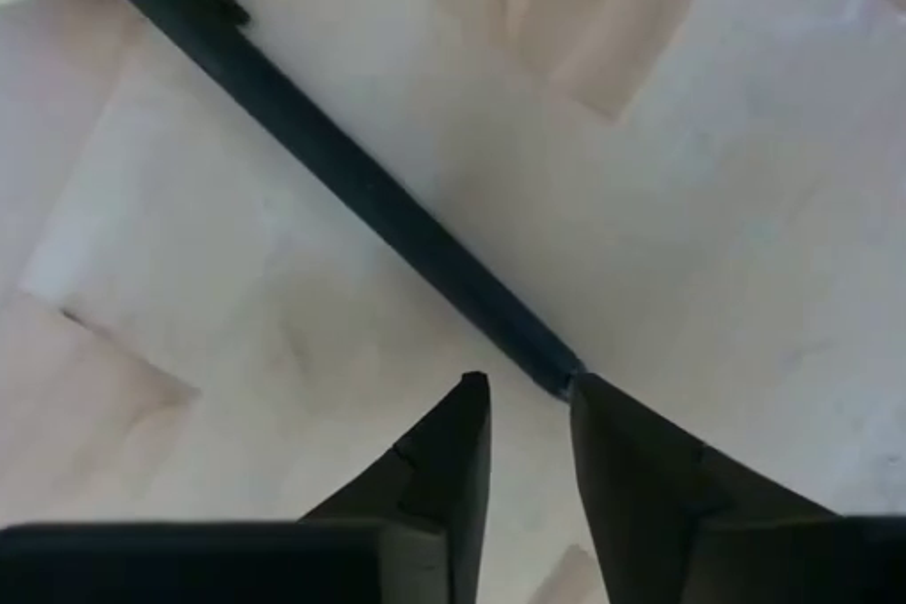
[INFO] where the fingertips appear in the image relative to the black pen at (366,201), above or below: below
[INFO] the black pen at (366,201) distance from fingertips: 5 centimetres
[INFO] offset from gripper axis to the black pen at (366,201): left 3 centimetres and up 4 centimetres
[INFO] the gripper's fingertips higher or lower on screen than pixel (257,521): higher
